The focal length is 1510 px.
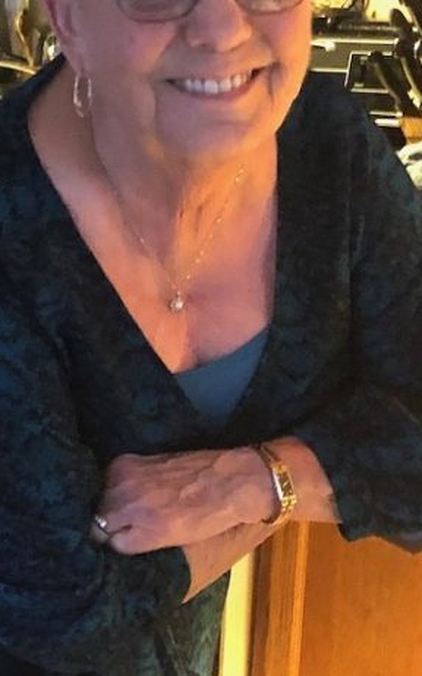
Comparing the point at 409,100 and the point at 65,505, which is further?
the point at 409,100

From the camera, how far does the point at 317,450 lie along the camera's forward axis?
102 centimetres

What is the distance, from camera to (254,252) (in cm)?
110

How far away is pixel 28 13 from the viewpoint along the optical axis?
294cm

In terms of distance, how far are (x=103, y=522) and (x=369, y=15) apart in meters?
1.73

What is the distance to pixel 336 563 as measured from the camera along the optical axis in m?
2.00

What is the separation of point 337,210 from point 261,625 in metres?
1.12

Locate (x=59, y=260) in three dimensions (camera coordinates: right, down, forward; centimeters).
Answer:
(-10, -5, 101)

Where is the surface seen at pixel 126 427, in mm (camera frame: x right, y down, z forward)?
(-59, 62, 1051)

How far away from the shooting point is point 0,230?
1.00 metres

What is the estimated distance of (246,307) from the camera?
110 centimetres

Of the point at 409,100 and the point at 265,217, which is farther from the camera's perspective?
the point at 409,100

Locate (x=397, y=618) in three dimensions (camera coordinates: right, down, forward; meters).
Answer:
(0.24, 0.36, 1.96)

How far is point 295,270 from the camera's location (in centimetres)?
108

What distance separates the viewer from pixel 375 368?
1100mm

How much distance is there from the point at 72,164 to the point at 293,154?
170 millimetres

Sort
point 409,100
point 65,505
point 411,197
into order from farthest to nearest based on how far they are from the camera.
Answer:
1. point 409,100
2. point 411,197
3. point 65,505

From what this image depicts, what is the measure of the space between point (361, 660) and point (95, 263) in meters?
1.12

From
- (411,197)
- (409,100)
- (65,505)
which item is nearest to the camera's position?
(65,505)

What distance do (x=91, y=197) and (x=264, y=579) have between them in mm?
1138

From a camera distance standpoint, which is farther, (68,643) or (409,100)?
(409,100)

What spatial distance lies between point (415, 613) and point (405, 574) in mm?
53

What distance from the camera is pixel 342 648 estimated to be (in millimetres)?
2013
